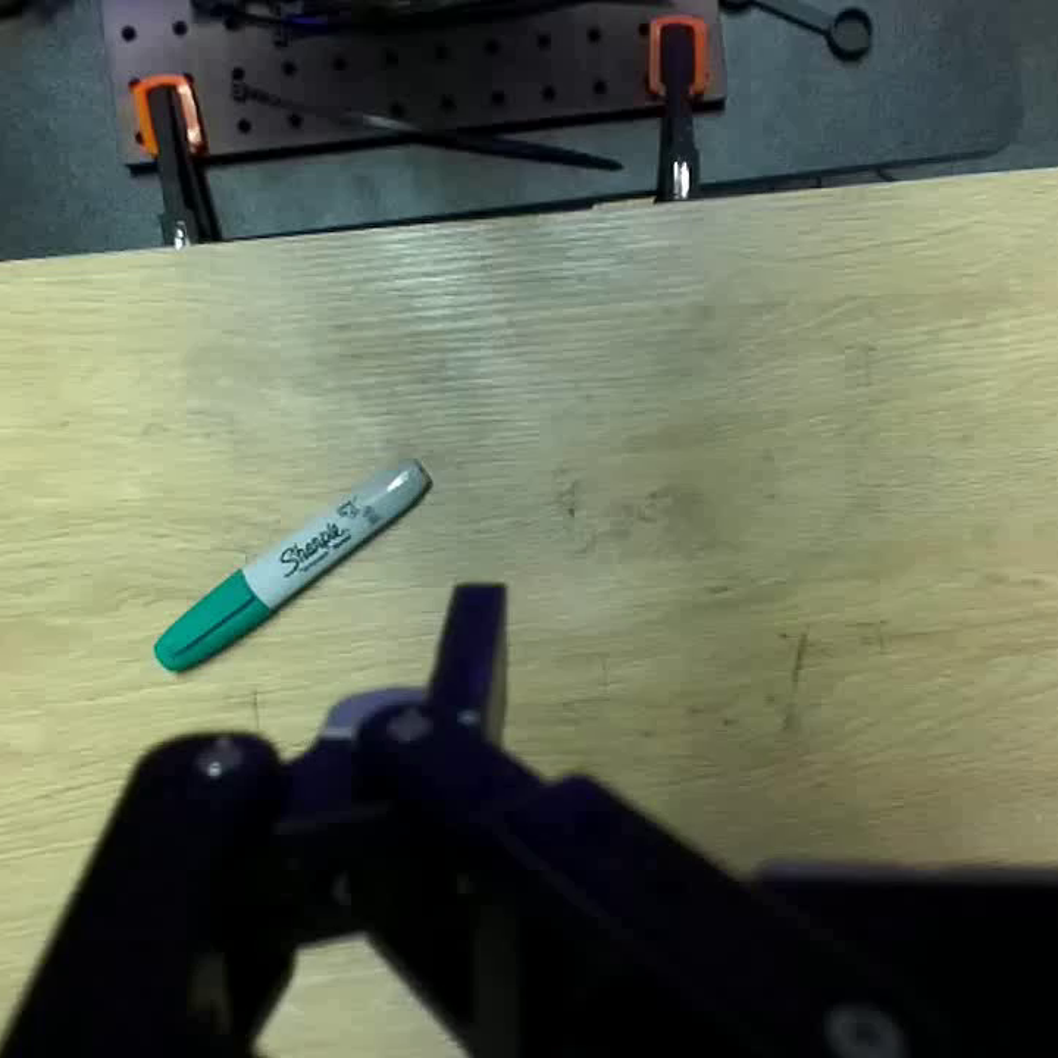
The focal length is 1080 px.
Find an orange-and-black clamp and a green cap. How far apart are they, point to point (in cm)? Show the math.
Orange-and-black clamp: pixel (670, 90), depth ≈ 56.7 cm
Green cap: pixel (227, 612), depth ≈ 45.9 cm
Gap across the image ≈ 33.2 cm
Depth gap = 56.7 - 45.9 = 10.8 cm
Straight-line distance = √(gap across the image² + depth gap²) = √(33.2² + 10.8²) = 34.9 cm
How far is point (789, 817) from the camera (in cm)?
48.0
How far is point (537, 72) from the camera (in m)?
0.573
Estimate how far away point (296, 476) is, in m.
0.468
